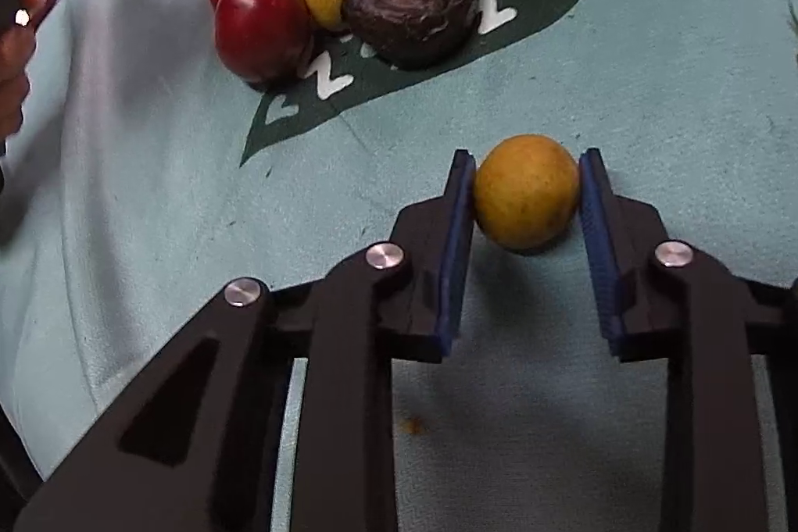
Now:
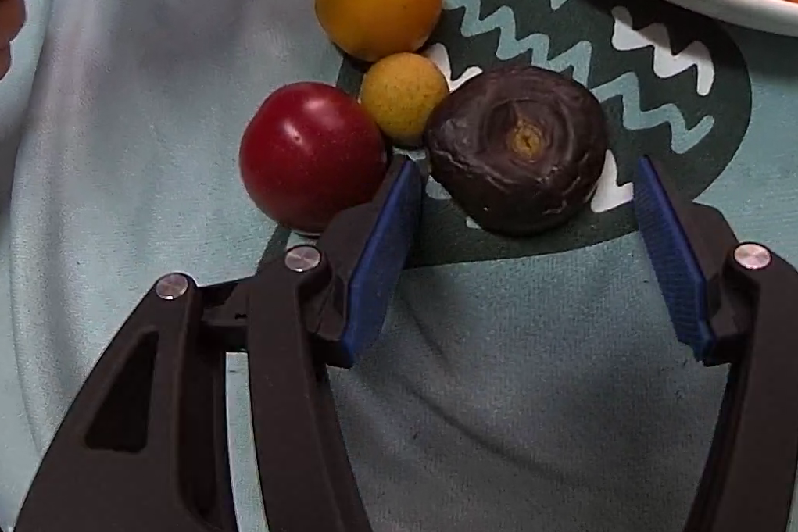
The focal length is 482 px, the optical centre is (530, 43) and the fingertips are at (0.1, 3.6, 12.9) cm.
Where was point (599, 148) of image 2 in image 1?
out of view
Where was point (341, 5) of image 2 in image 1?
out of view
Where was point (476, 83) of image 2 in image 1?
out of view
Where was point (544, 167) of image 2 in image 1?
out of view
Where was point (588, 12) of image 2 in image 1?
out of view
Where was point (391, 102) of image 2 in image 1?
out of view
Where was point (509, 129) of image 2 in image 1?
out of view
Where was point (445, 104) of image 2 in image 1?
out of view
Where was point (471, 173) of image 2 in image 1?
[373, 18]
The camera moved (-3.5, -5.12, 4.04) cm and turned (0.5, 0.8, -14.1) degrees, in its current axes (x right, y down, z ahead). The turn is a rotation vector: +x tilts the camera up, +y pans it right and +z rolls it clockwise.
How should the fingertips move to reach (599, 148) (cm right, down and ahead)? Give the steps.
Same point in image 1: out of view, so can't triangulate
Estimated depth ≈ 12.2 cm
Right of the camera = (x - centre x) · depth / focal length = (599 - 530) · 12.2 / 482 = 1.7 cm
Down from the camera = (y - centre y) · depth / focal length = (148 - 43) · 12.2 / 482 = 2.7 cm
Offset = (right, down, depth) - fingertips = (1.7, 2.7, 12.2) - (0.1, 3.6, 12.9) = (1.6, -0.9, -0.7) cm
Is that point where the fingertips would close? maybe
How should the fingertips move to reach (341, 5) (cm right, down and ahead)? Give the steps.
Same point in image 1: out of view, so can't triangulate
Estimated depth ≈ 13.2 cm
Right of the camera ≈ -5.5 cm
Down from the camera ≈ -1.1 cm
Offset = (right, down, depth) - fingertips = (-5.5, -1.1, 13.2) - (0.1, 3.6, 12.9) = (-5.6, -4.7, 0.3) cm
Is that point where the fingertips would close? no
